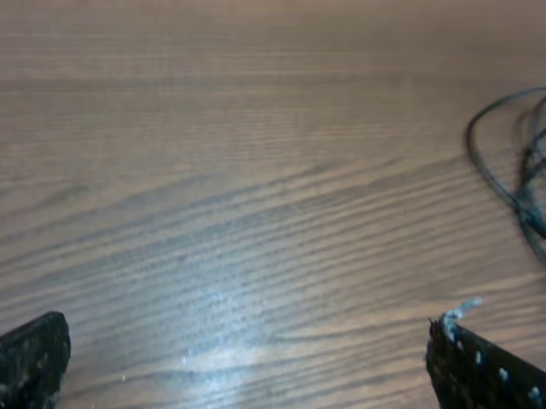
(1) From where this photo was taken, how far away is the surface at (332, 311)?
Solution: Its depth is about 0.250 meters.
(2) Note to self: check how much farther the surface at (155, 207) is from the camera than the surface at (59, 368).
Solution: It's 0.158 meters deeper.
(3) Say the depth of the surface at (482, 89).
Solution: Close to 0.412 meters.
(4) how far between the surface at (205, 347) and the surface at (332, 311)
Solution: Around 0.088 meters.
(5) What is the distance between the camera and the surface at (10, 113)?
Solution: About 0.245 meters.
(6) Depth estimate for the surface at (205, 347), please.
Solution: Close to 0.217 meters.
